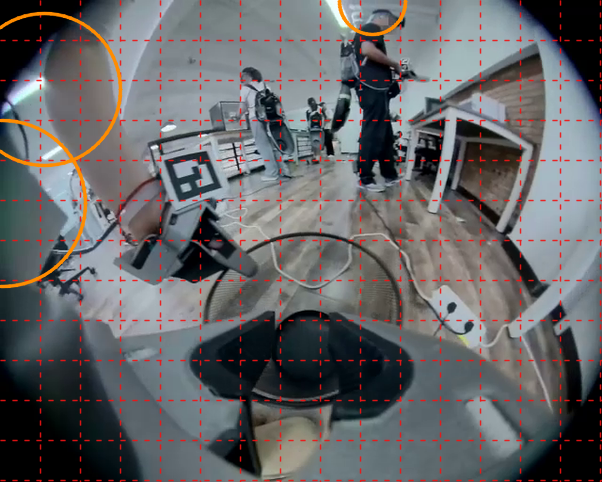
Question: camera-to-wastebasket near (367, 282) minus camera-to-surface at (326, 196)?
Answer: I'd say -70.6 centimeters.

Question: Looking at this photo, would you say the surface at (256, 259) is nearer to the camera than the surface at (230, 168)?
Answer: Yes

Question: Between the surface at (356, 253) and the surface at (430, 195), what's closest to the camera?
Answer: It looks like the surface at (356, 253) is nearer.

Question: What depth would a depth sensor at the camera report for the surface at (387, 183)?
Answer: About 135.2 centimeters.

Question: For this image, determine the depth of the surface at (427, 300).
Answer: Looks like 35.5 centimeters.

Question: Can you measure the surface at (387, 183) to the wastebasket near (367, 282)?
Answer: Estimated: 138.3 centimeters.

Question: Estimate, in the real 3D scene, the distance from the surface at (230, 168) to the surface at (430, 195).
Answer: They're about 341.8 centimeters apart.

